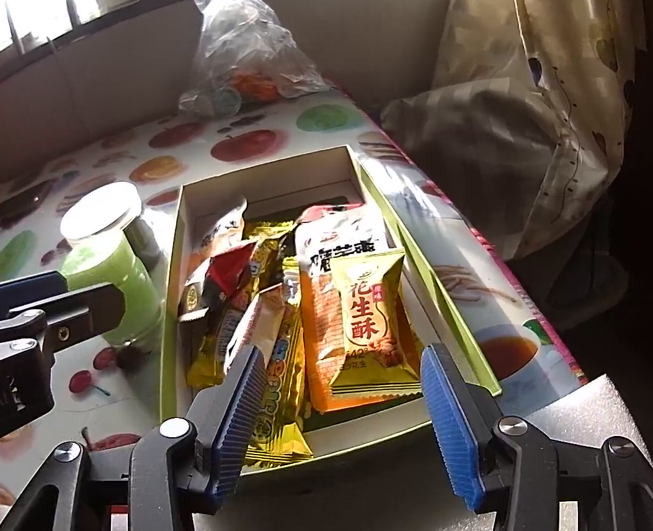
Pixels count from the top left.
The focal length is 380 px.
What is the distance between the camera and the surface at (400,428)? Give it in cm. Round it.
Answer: About 17 cm from the camera.
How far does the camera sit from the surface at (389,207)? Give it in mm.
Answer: The depth is 242 mm.
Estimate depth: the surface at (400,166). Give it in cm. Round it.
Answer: 35 cm from the camera.
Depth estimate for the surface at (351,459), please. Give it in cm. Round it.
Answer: Depth: 14 cm.
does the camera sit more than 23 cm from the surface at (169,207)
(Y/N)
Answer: Y.
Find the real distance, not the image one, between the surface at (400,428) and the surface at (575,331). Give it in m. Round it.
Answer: 0.67 m or so.
